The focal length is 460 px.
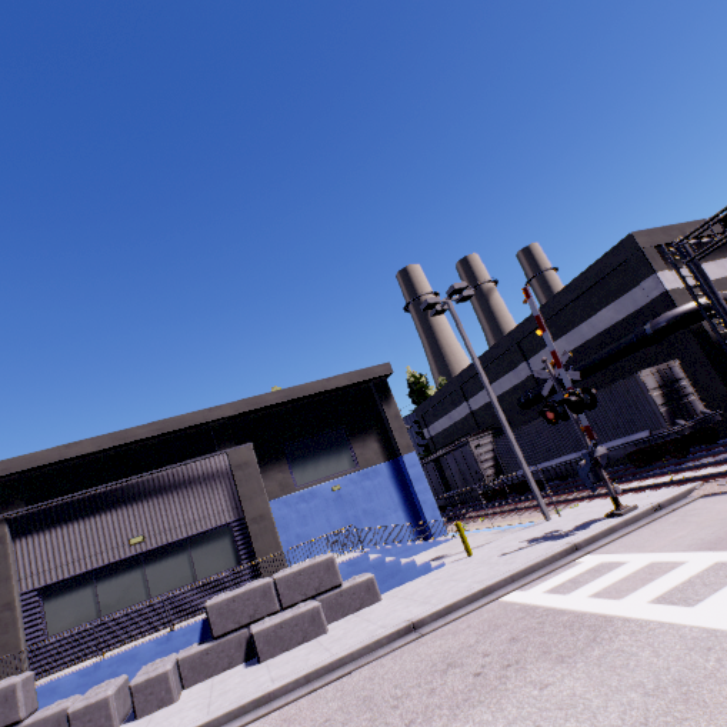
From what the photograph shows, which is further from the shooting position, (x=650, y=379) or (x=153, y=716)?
(x=650, y=379)

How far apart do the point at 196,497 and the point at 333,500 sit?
10.8m

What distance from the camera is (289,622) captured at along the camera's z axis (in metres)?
12.1

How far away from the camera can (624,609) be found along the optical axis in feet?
24.8

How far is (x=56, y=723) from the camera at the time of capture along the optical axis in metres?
10.7

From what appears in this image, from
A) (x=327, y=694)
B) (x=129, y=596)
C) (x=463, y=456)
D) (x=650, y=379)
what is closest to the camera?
(x=327, y=694)

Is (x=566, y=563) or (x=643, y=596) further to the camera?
(x=566, y=563)

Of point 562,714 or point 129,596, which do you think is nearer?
point 562,714

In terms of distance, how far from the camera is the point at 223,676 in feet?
38.0

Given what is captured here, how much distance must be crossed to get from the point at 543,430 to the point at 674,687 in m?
22.2

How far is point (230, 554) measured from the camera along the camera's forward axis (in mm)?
15735

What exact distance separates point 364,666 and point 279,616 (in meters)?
3.91

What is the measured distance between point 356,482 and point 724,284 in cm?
2235

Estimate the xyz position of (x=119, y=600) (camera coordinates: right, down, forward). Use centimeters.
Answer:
(-794, 777, 1432)

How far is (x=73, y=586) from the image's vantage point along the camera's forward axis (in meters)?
14.1

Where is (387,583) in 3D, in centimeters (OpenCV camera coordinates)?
(80, 744, 1505)

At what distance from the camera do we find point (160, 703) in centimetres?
1062

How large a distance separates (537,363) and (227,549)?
24.4 meters

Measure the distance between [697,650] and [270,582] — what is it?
1068 centimetres

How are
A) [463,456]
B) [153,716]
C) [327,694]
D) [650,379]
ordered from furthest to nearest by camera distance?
[463,456] > [650,379] > [153,716] > [327,694]

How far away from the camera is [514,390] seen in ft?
115

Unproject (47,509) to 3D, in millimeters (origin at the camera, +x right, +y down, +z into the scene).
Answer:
(-10479, 4903, 14693)

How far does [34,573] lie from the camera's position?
13.9m
